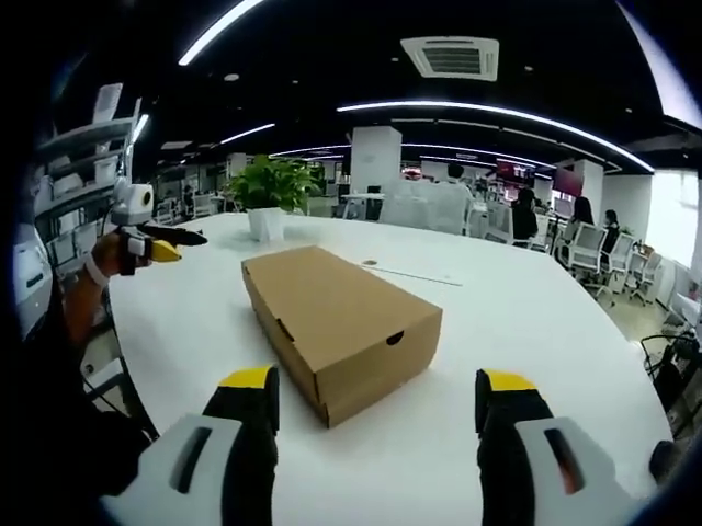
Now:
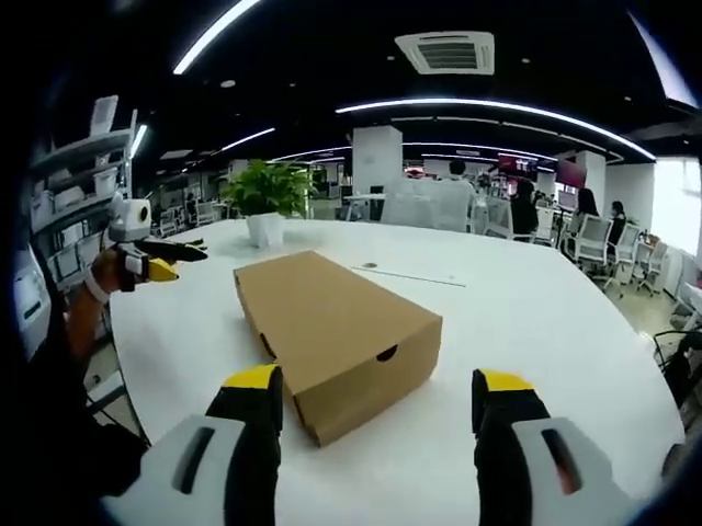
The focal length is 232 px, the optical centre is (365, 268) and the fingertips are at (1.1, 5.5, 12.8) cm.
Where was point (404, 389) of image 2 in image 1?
[405, 376]
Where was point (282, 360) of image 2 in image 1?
[299, 342]
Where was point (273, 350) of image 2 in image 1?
[290, 332]
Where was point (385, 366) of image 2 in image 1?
[391, 350]
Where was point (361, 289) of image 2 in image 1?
[365, 283]
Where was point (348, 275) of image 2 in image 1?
[352, 270]
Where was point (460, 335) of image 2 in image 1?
[458, 333]
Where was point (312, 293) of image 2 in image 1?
[321, 284]
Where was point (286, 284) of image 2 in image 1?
[296, 275]
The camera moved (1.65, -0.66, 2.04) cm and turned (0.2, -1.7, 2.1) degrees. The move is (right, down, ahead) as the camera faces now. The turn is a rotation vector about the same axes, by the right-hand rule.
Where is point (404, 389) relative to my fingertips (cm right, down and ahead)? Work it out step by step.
Same point in image 1: (405, 376)
Lens distortion: too large to triangulate
Depth by eye ≈ 22.0 cm
Right of the camera ≈ 4.1 cm
Down from the camera ≈ 12.9 cm
Offset = (right, down, depth) - fingertips = (4.1, 12.9, 22.0) - (1.1, 5.5, 12.8) = (3.0, 7.4, 9.2) cm
Between the fingers? no
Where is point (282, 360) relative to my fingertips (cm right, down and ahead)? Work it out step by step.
Same point in image 1: (299, 342)
Lens distortion: too large to triangulate
Depth by eye ≈ 16.0 cm
Right of the camera ≈ -6.3 cm
Down from the camera ≈ 7.1 cm
Offset = (right, down, depth) - fingertips = (-6.3, 7.1, 16.0) - (1.1, 5.5, 12.8) = (-7.4, 1.6, 3.2) cm
Between the fingers? no
